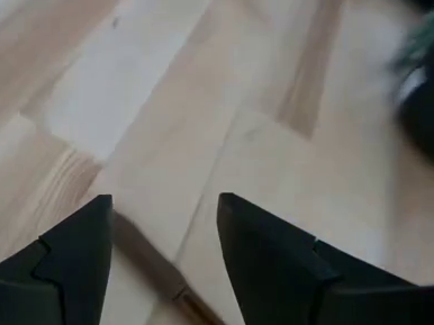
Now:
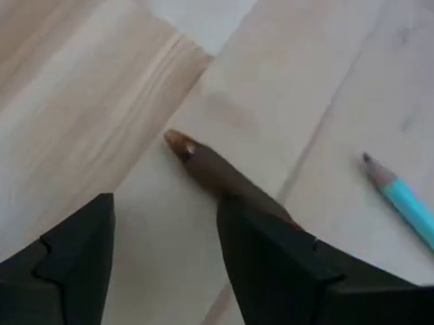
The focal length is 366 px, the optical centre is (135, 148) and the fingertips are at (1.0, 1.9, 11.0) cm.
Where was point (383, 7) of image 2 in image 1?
[234, 115]
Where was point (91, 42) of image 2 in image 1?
out of view
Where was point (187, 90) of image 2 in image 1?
[80, 196]
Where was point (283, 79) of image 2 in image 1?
[161, 178]
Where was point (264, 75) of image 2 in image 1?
[145, 177]
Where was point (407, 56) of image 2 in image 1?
[255, 151]
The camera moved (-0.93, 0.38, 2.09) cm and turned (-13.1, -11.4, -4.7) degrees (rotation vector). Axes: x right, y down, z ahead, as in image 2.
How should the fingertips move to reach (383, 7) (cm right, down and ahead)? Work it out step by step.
Match in image 1: (234, 115)
Lens distortion: too large to triangulate
Estimated depth ≈ 13.4 cm
Right of the camera ≈ 9.3 cm
Down from the camera ≈ -5.3 cm
Offset = (right, down, depth) - fingertips = (9.3, -5.3, 13.4) - (1.0, 1.9, 11.0) = (8.3, -7.2, 2.4) cm
Between the fingers? no
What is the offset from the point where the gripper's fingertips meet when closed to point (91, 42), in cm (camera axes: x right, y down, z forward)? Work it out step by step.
Match in image 1: out of view, so can't triangulate
Estimated depth ≈ 11.5 cm
Right of the camera = (x - centre x) * depth / focal length = (91 - 135) * 11.5 / 366 = -1.4 cm
Down from the camera = (y - centre y) * depth / focal length = (42 - 148) * 11.5 / 366 = -3.3 cm
Offset = (right, down, depth) - fingertips = (-1.4, -3.3, 11.5) - (1.0, 1.9, 11.0) = (-2.4, -5.2, 0.5) cm
Between the fingers? no
